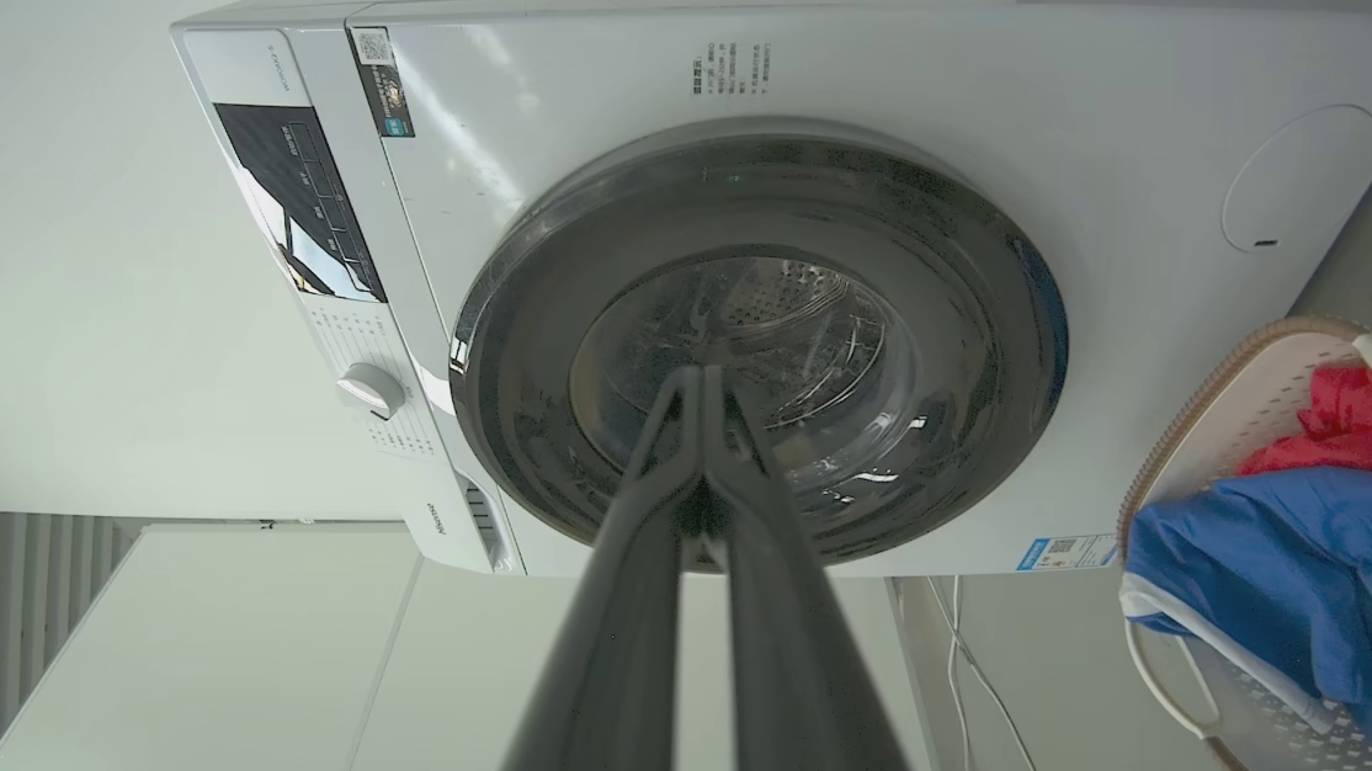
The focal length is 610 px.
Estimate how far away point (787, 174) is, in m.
0.355
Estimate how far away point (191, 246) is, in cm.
110.9
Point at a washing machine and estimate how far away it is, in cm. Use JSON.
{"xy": [921, 174], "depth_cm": 35.3}
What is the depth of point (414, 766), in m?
1.160
